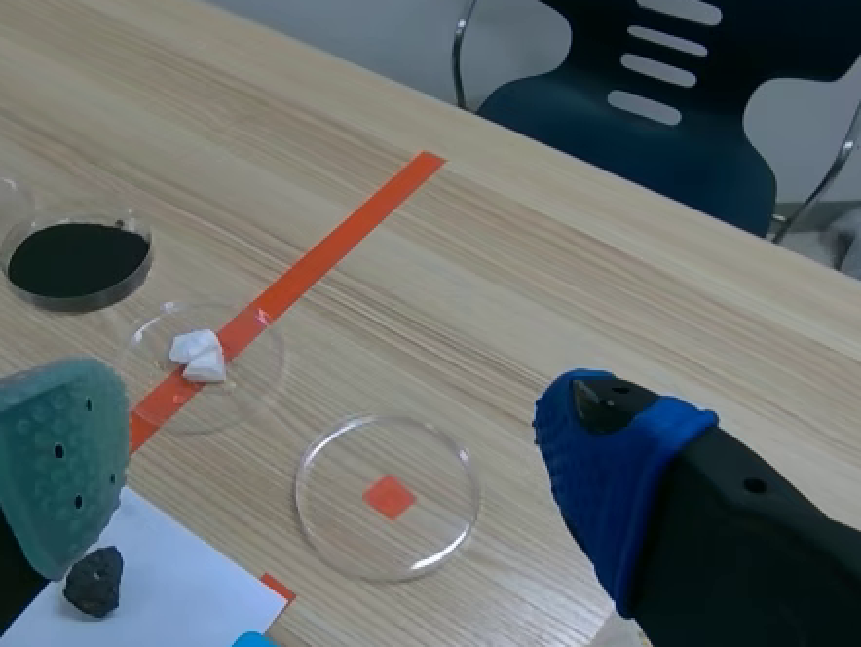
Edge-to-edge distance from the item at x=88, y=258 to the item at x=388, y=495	18.8 centimetres
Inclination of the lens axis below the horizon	49 deg
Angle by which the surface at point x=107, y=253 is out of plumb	87 deg
